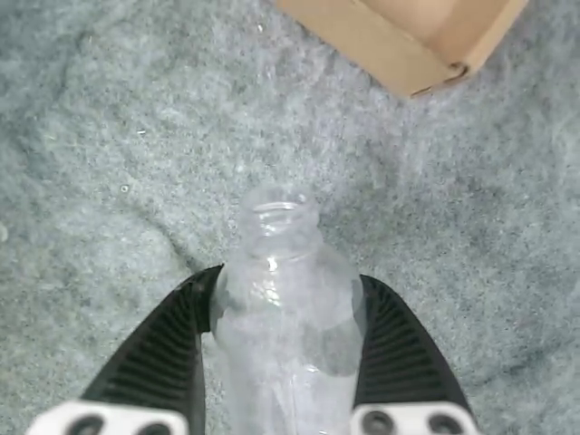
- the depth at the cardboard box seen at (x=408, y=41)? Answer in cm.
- Roughly 11.5 centimetres.
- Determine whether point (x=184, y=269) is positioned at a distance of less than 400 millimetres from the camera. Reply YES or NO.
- YES.
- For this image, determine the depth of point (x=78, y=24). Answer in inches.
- 6.2 inches, roughly.
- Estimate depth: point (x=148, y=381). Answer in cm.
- Estimated at 8.5 centimetres.
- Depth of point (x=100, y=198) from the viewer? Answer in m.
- Point (x=100, y=198) sits about 0.168 metres away.
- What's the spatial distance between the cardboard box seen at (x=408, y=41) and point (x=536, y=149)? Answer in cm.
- About 9.3 centimetres, straight-line.
